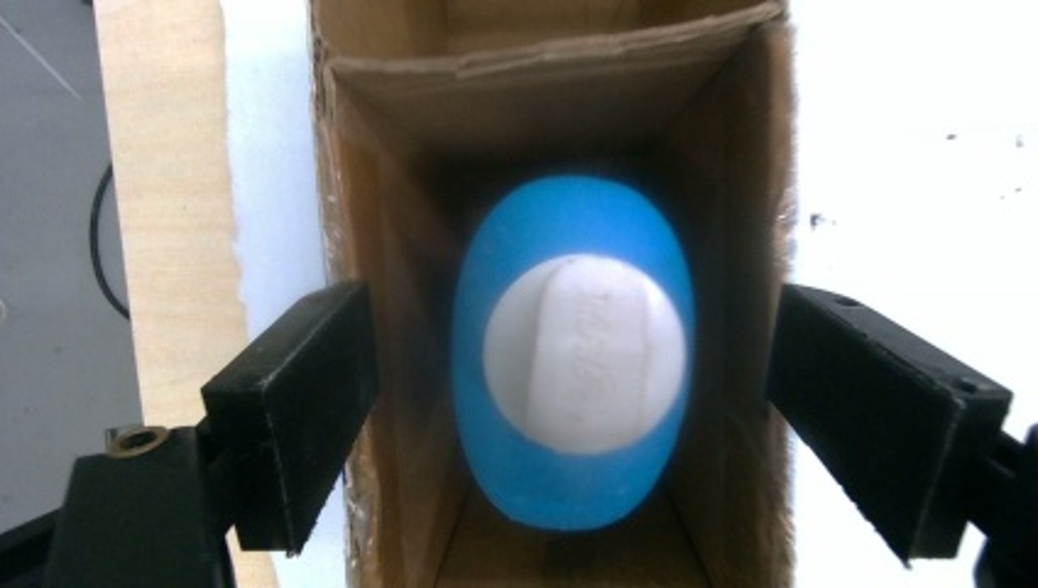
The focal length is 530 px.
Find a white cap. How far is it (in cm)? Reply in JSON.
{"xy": [576, 356], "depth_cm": 8.3}
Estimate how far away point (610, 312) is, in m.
0.081
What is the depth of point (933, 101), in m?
0.259
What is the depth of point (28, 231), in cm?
101.6
